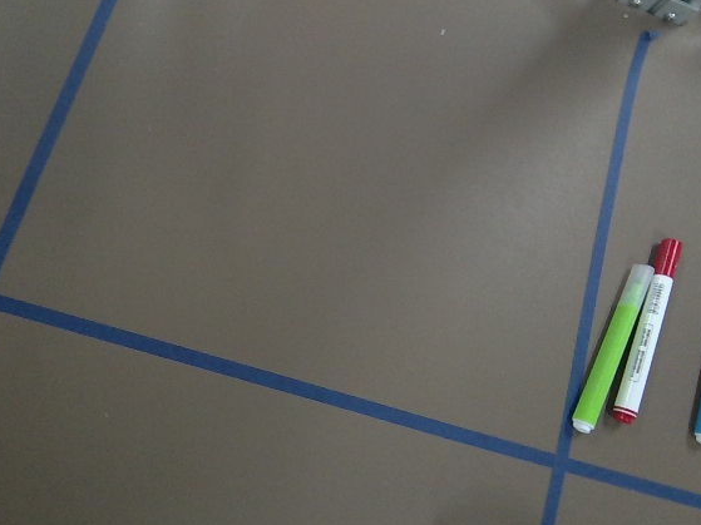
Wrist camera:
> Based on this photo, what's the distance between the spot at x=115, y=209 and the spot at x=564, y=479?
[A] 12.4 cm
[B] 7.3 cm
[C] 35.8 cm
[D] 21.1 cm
C
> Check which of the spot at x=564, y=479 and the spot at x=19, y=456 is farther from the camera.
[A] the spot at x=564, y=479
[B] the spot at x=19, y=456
A
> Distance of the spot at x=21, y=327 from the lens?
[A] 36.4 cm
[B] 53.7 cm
A
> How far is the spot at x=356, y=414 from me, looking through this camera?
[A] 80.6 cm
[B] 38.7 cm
B
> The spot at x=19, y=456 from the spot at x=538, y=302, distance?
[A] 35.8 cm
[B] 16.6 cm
A
